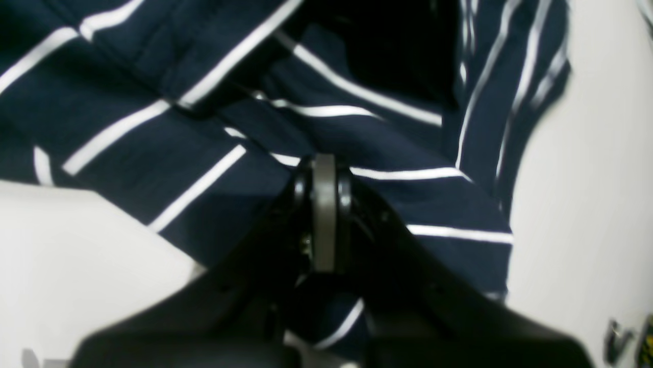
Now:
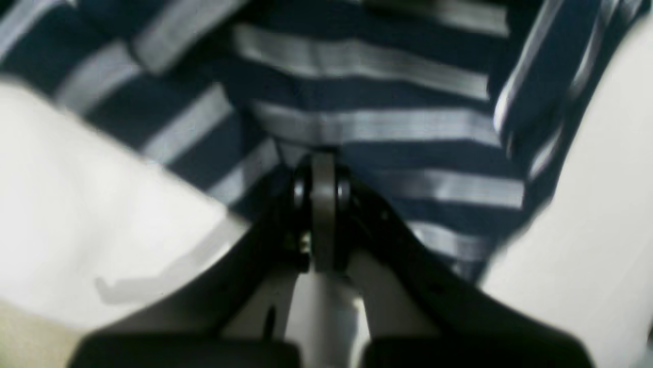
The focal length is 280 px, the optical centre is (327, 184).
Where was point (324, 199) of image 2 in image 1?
moved
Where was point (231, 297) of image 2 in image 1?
on the gripper
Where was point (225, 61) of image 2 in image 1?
moved
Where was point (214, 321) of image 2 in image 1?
on the gripper
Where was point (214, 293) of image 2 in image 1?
on the gripper
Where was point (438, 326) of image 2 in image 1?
on the gripper
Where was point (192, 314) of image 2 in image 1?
on the gripper
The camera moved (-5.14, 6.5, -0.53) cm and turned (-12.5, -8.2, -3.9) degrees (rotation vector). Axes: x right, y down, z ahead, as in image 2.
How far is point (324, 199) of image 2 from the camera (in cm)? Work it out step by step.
Same point in image 1: it moved, so can't triangulate
Depth ≈ 9.1 cm
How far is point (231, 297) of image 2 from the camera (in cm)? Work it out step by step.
Same point in image 1: it moves with the camera, so can't triangulate
Depth ≈ 5.4 cm
